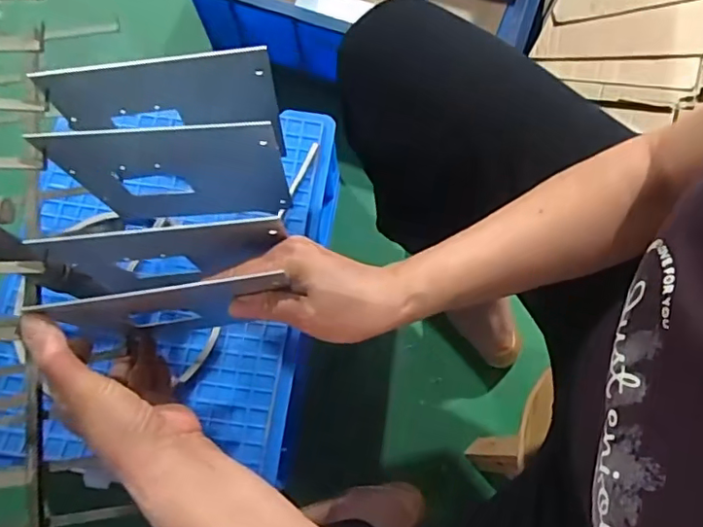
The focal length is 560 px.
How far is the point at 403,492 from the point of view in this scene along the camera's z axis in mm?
710

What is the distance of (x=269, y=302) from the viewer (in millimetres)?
383

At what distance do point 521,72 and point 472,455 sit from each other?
0.491 m

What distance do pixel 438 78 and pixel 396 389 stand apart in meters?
0.458

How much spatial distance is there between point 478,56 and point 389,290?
254 millimetres

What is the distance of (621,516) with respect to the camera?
0.224 m

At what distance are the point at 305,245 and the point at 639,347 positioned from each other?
0.208 m

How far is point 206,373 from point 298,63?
51.4cm

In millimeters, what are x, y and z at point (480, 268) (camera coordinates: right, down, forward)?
(87, 4, 376)

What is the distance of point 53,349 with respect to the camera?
13.56 inches

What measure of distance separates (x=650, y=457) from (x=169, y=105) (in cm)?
39.3

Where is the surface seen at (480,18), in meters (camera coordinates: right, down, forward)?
(0.233, -0.440, 1.002)

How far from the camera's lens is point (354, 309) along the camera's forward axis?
36.8 cm

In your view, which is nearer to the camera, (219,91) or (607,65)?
(219,91)

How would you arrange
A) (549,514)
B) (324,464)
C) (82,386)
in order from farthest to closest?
(324,464) > (549,514) > (82,386)

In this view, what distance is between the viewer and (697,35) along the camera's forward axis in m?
0.809

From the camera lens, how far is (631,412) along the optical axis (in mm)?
247

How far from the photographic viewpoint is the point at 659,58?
81.2 centimetres

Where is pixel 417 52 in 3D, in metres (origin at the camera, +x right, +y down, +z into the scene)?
(0.060, -0.191, 0.507)

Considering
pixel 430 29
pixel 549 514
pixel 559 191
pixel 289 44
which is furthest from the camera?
pixel 289 44

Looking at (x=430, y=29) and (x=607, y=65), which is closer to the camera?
(x=430, y=29)

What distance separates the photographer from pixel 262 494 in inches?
13.85

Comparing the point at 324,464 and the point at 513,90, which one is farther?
the point at 324,464
